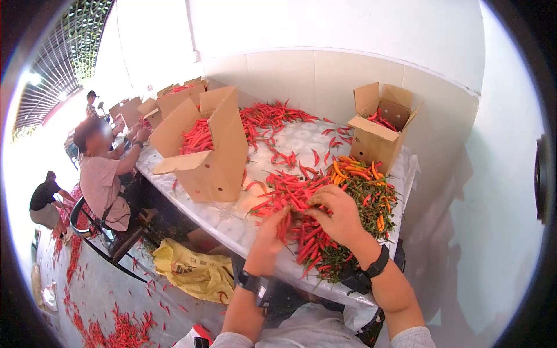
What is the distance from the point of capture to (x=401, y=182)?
1.639 ft

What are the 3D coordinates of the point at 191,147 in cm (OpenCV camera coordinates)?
(-23.0, -8.4, 42.9)

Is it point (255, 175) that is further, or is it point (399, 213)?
point (255, 175)

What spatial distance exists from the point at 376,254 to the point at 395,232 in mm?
157

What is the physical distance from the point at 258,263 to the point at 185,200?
34.6cm

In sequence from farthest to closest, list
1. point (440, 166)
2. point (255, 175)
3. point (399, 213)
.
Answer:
1. point (440, 166)
2. point (255, 175)
3. point (399, 213)

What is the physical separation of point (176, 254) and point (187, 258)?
7.7 centimetres

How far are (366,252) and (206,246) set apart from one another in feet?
3.092

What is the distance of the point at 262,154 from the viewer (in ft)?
2.193

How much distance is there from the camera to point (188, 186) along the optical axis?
0.466 m

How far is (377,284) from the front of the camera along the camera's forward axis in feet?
0.851

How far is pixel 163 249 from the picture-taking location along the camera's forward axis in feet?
2.701

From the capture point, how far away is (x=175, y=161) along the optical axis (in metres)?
0.355

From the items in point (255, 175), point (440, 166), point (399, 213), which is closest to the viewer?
point (399, 213)

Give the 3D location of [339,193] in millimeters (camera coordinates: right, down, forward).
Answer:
(106, 23, 293)

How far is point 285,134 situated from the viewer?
76.0 centimetres

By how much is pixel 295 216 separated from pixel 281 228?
0.038 metres

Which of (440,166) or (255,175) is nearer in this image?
(255,175)

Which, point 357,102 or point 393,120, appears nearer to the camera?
point 357,102

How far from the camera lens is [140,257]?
1.028 m

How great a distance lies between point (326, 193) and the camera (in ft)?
0.957

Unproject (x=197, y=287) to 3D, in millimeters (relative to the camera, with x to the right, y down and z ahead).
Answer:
(-491, 662, 860)

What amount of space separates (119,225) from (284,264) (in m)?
0.976
